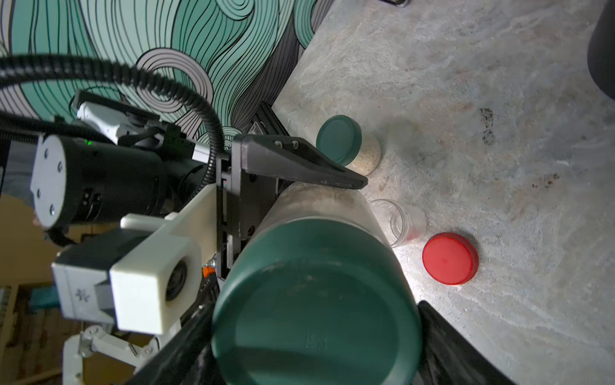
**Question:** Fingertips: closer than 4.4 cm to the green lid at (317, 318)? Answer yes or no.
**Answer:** yes

